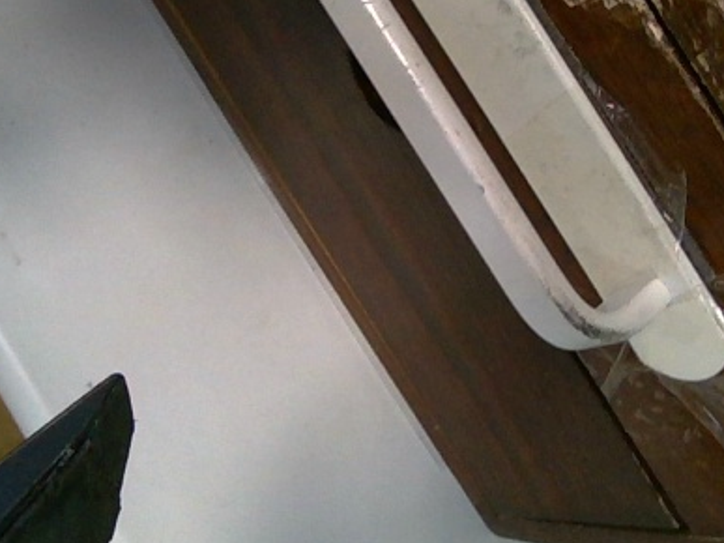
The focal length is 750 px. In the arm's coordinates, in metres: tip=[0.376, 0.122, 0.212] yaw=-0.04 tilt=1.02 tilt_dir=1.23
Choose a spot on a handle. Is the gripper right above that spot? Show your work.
Handle: at (655, 306)
Spot straight below the gripper: (132, 497)
Gap right in the image ≈ 0.083 m
Gap up in the image ≈ 0.035 m
Image right, in the arm's axes = (cos(yaw), sin(yaw)) = (cos(-0.04), sin(-0.04)) = (0.999, -0.040)
Image up, in the arm's axes = (-sin(yaw), cos(yaw)) = (0.040, 0.999)
Move = gap right × image right + gap up × image up = 0.083 × (0.999, -0.040) + 0.035 × (0.040, 0.999) = (0.084, 0.032) m
New position = tip + move = (0.376, 0.122) + (0.084, 0.032) = (0.460, 0.154) m
Length of the move = √(0.084² + 0.032²) = 0.090 m
Lined up (within 0.02 m)? 0.090 ≥ 0.02, so no
